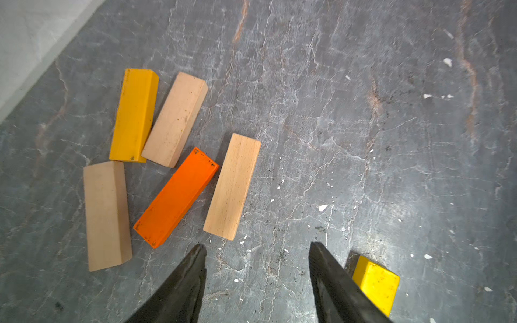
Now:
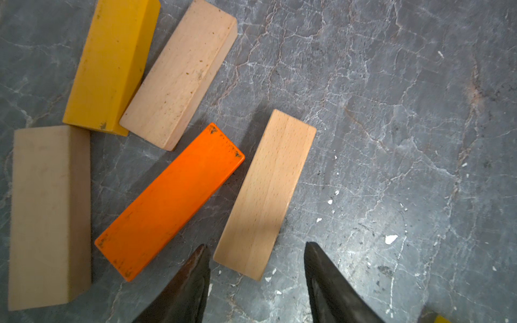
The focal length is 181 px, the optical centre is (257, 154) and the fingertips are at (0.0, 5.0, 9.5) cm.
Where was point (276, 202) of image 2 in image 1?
[238, 190]
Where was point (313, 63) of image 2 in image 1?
[259, 98]
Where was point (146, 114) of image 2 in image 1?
[156, 147]
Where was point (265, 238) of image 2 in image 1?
[234, 213]
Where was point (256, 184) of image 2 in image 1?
[225, 181]
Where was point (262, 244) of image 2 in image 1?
[232, 217]
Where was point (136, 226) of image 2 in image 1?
[156, 215]
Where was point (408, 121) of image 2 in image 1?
[328, 126]
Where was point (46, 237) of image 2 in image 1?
[106, 227]
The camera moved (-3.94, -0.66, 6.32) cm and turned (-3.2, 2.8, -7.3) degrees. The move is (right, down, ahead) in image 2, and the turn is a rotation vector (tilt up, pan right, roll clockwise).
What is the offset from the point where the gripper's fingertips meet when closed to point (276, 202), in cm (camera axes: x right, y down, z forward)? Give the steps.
Match in image 1: (238, 190)
Lens distortion: small
Without the rotation = (238, 190) rotated by (3.2, -2.8, 7.3) degrees = (225, 177)
Parallax in x = 225 - 276 = -51 px
Pixels from centre = 225 - 257 = -32 px
Depth = (focal length * move right - pixels from centre * move ahead) / parallax = (181 * (-3.94) - (-32) * 6.32) / (-51) = (-713.14 - (-202.24)) / (-51) = -510.9 / (-51) = 10.0 cm
Right of the camera ~ 1.0 cm
Down from the camera ~ 2.5 cm
From the fingertips = (right, down, depth) - fingertips = (1.0, 2.5, 10.0) - (0.0, 5.0, 9.5) = (1.0, -2.5, 0.5) cm
Between the fingers? no
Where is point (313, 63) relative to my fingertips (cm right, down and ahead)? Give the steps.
Match in image 1: (259, 98)
Lens distortion: small
Without the rotation = (259, 98) rotated by (3.2, -2.8, 7.3) degrees = (258, 87)
Parallax in x = 258 - 313 = -55 px
Pixels from centre = 258 - 257 = 1 px
Depth = (focal length * move right - pixels from centre * move ahead) / parallax = (181 * (-3.94) - 1 * 6.32) / (-55) = (-713.14 - 6.32) / (-55) = -719.46 / (-55) = 13.1 cm
Right of the camera ~ 4.1 cm
Down from the camera ~ -6.2 cm
From the fingertips = (right, down, depth) - fingertips = (4.1, -6.2, 13.1) - (0.0, 5.0, 9.5) = (4.1, -11.2, 3.6) cm
Between the fingers? no
